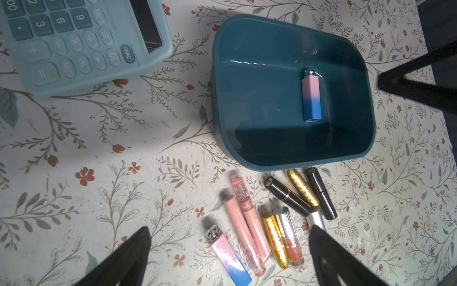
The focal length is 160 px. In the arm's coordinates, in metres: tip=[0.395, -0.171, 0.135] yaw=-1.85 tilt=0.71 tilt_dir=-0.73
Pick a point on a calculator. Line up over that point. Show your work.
Calculator: at (78, 44)
Where the gripper would land: (196, 200)
Gap right in the image ≈ -0.126 m
Gap up in the image ≈ 0.151 m
Image right, in the arm's axes = (cos(yaw), sin(yaw)) = (cos(-1.85), sin(-1.85)) = (-0.276, -0.961)
Image up, in the arm's axes = (-sin(yaw), cos(yaw)) = (0.961, -0.276)
Move = gap right * image right + gap up * image up = -0.126 * (-0.276, -0.961) + 0.151 * (0.961, -0.276) = (0.180, 0.079) m
New position = tip + move = (0.395, -0.171) + (0.180, 0.079) = (0.575, -0.092) m
Length of the move = sqrt(0.180^2 + 0.079^2) = 0.197 m
Lined up to begin with (within 0.02 m)? 0.197 >= 0.02, so no
